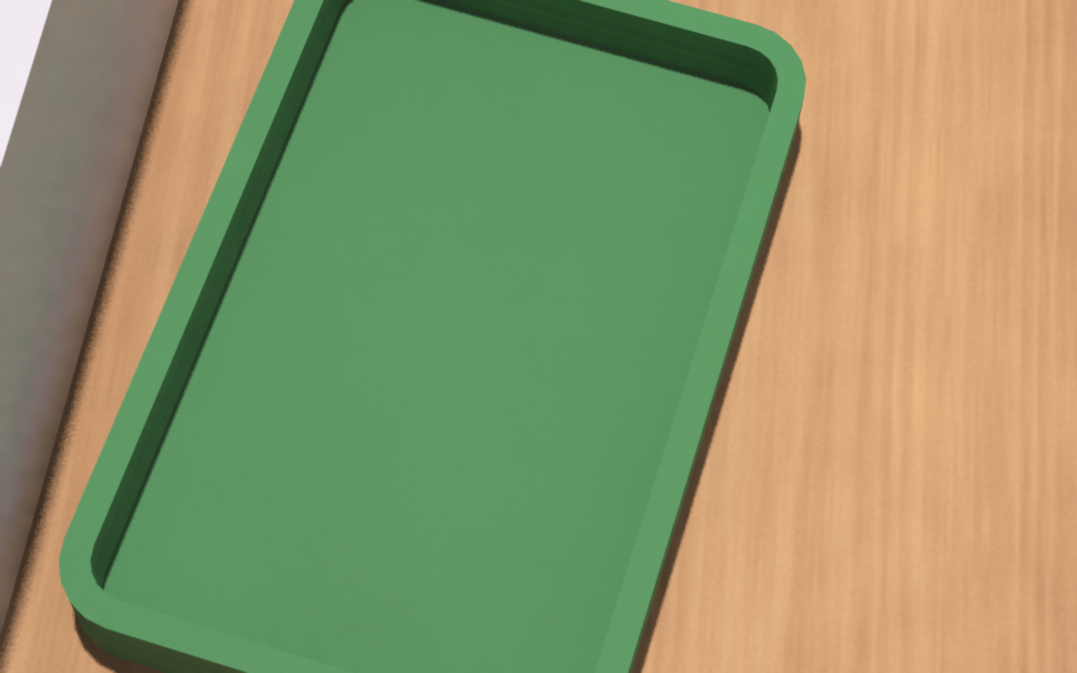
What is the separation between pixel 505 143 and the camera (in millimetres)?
453

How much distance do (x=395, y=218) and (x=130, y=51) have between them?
5.9cm

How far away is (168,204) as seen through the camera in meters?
0.449

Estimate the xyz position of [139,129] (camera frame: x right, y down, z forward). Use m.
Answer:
(-0.078, -0.040, 0.453)

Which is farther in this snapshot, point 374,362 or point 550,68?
point 550,68

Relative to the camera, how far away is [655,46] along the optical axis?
0.457 m

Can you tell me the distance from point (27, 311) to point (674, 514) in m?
0.117

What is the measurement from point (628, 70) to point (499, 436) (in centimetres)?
8.3

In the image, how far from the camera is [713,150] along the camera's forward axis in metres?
0.453

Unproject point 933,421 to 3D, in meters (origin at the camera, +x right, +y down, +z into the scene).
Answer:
(0.074, 0.016, 0.432)

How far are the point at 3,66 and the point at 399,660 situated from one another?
0.122 meters

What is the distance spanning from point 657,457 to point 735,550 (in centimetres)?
2.2

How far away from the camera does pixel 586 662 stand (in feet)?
1.337

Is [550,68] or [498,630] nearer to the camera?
[498,630]

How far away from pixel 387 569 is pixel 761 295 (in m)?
0.090

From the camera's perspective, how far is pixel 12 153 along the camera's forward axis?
371 millimetres

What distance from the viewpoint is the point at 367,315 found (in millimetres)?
436

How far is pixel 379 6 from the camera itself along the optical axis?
0.466m

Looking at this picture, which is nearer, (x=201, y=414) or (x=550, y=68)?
(x=201, y=414)

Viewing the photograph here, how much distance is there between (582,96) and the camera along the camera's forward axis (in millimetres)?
458

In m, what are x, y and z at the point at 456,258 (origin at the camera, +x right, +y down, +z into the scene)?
(-0.016, -0.015, 0.441)
